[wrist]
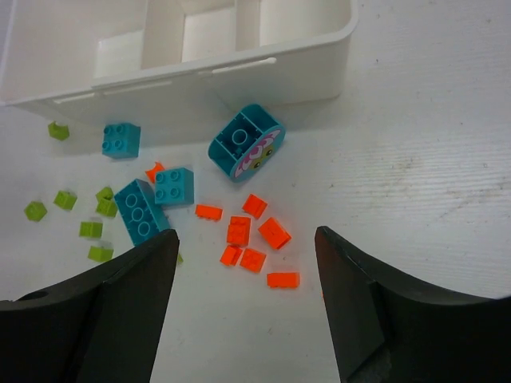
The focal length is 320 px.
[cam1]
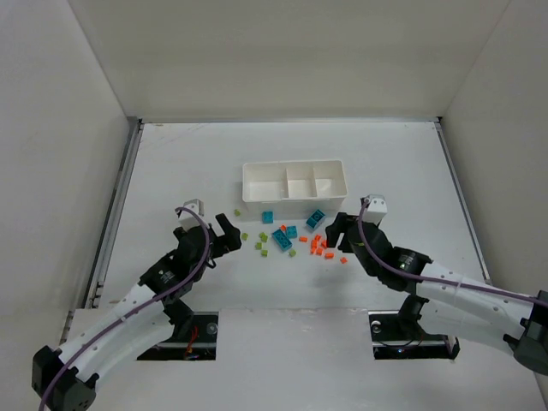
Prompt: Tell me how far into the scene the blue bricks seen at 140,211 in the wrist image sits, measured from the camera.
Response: 301 mm

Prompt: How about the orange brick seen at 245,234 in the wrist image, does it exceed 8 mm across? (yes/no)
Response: Yes

